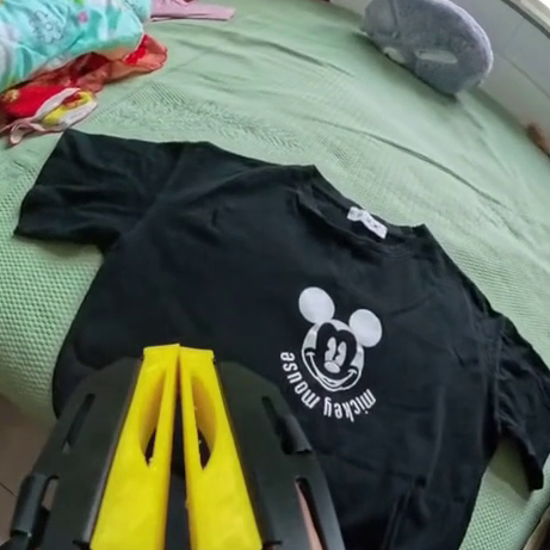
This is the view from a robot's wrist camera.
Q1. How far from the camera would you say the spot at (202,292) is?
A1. 16.0 inches

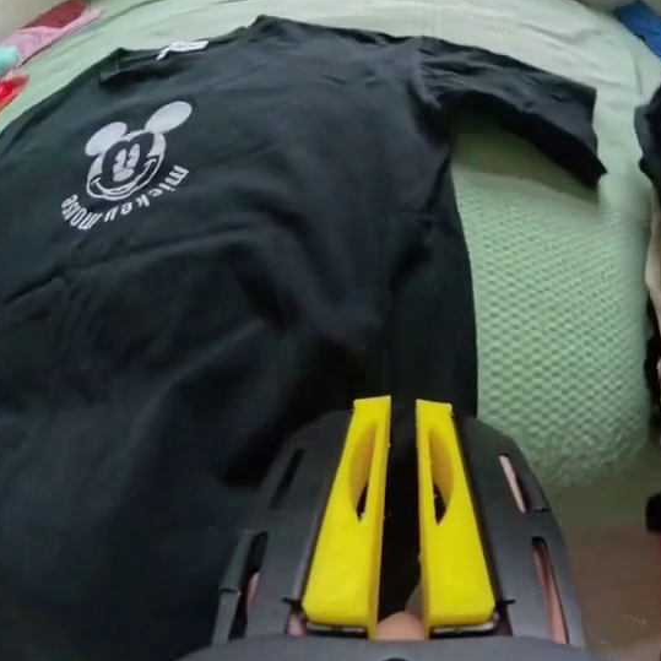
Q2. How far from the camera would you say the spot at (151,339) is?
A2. 8.3 inches

